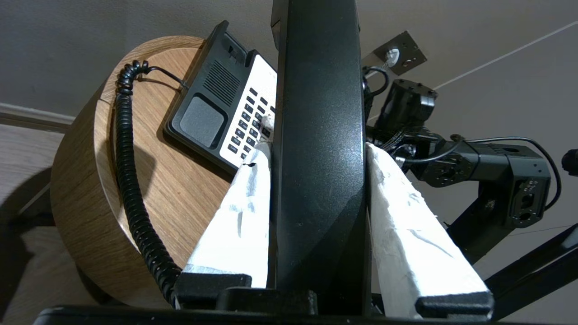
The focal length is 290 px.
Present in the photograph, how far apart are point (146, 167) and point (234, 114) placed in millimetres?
138

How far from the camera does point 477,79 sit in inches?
33.87

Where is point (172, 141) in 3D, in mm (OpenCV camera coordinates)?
(-145, -32, 360)

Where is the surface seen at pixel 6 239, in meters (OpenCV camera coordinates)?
(-0.634, 0.163, 0.648)

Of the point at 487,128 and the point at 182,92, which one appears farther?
the point at 487,128

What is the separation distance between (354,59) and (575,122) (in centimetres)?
88.4

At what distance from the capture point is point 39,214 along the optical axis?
70.3 centimetres

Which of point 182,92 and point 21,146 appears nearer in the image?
point 182,92

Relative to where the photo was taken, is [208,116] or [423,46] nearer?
[208,116]

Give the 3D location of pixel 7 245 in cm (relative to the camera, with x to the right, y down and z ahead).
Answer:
(-63.2, 17.5, 64.8)

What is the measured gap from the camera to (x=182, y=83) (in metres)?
0.383

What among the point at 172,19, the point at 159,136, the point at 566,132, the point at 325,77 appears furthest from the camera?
the point at 566,132

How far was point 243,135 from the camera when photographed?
41.2cm

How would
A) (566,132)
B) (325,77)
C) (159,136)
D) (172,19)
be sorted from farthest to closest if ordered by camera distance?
(566,132) > (172,19) > (159,136) > (325,77)

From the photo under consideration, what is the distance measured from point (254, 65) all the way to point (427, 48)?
53.7 centimetres

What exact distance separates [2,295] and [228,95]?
2.243ft

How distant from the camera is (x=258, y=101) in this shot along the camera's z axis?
44.9 centimetres

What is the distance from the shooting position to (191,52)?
418 millimetres

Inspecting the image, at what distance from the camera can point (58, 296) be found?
27.08 inches

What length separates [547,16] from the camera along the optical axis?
722mm

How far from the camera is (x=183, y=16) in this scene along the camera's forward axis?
50.6 centimetres

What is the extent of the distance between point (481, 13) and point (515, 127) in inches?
12.28

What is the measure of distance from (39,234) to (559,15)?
139.0 cm
